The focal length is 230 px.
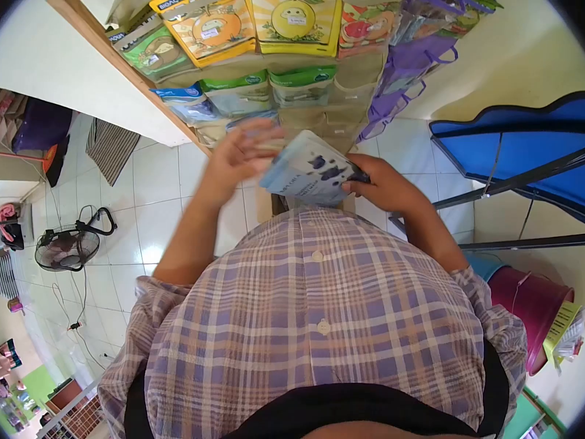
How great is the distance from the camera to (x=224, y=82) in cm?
28.8

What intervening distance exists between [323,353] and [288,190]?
0.777 ft

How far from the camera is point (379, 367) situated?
140 mm

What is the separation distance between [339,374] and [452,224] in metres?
1.06

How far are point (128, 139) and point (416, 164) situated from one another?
149.1 centimetres

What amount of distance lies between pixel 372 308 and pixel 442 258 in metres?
0.20

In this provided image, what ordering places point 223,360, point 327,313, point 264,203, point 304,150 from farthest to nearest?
point 264,203
point 304,150
point 327,313
point 223,360

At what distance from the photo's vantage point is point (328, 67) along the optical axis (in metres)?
0.26

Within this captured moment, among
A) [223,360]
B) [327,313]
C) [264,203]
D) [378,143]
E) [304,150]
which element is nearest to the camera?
[223,360]

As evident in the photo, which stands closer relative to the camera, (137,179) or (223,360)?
(223,360)

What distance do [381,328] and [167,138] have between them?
41.01 inches

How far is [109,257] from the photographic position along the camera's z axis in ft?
3.22

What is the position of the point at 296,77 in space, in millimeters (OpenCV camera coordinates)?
(8, -201, 273)

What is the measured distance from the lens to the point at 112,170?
0.95 meters

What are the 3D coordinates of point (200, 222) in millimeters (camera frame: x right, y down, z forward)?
(-127, 3, 294)

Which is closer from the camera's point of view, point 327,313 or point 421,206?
point 327,313

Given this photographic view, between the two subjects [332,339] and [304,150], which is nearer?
[332,339]

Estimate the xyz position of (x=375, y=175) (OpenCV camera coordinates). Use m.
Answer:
(0.124, -0.066, 0.314)

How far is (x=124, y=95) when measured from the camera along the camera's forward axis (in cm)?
64.6

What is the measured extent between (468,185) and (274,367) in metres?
1.26

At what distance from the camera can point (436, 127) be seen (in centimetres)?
81.0

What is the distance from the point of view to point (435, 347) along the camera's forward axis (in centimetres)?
13.1

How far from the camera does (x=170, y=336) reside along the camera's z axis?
0.480 ft
